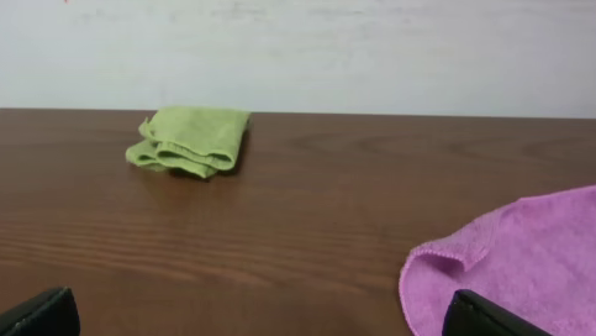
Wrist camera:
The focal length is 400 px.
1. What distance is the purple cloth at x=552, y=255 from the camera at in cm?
33.8 cm.
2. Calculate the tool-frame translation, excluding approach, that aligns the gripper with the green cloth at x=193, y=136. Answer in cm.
Left: 7.7 cm; down: 10.4 cm.
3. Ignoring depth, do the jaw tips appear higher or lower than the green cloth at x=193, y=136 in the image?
Lower.
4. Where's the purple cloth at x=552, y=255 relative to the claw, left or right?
Right.
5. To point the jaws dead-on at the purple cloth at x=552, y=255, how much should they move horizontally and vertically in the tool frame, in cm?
Right: 25.2 cm; down: 14.2 cm.
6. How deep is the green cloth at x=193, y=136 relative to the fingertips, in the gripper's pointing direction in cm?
37.7 cm.
